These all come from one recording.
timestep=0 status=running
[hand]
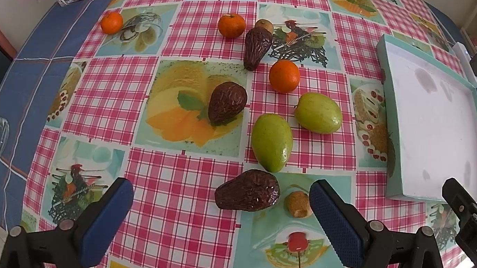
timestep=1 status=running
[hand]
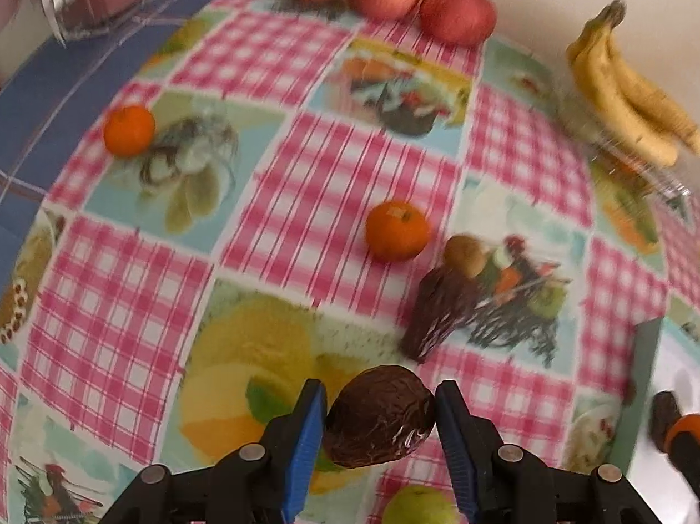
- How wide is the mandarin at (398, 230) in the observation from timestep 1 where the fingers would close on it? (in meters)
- 0.037 metres
